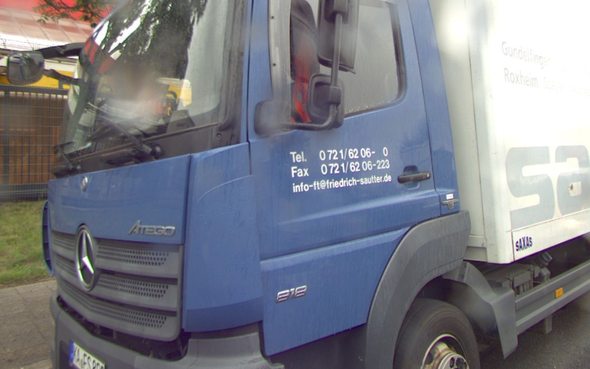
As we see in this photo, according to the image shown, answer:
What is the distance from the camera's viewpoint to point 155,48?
3.54 m

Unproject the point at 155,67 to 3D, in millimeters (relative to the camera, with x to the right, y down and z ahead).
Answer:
(-1127, -911, 3646)

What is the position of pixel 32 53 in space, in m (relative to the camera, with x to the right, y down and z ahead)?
(-1.64, -0.79, 2.77)

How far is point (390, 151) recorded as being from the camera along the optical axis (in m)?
2.08

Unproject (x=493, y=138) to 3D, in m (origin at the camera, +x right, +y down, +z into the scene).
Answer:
(1.10, -0.25, 2.64)

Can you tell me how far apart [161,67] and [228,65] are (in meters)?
2.21

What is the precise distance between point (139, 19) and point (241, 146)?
124 cm

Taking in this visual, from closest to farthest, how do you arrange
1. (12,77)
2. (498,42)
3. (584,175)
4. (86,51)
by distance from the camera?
(498,42)
(12,77)
(86,51)
(584,175)

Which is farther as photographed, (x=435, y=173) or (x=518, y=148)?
(x=518, y=148)

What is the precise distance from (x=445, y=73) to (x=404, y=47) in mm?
560

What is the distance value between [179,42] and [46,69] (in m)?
1.02

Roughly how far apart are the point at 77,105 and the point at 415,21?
2.35 m

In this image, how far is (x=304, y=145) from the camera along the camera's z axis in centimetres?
181

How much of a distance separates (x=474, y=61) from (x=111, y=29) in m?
2.12

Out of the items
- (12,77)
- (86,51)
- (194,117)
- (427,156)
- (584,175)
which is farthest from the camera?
(584,175)

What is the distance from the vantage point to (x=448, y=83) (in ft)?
9.14

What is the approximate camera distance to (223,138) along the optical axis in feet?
5.35

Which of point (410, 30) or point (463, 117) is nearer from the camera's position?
point (410, 30)

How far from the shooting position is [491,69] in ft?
8.55

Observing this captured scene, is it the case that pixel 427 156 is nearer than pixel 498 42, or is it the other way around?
pixel 427 156

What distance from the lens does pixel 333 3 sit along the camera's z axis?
5.90 feet

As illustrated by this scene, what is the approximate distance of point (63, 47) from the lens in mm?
3107

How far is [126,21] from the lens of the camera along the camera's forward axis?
8.17 ft
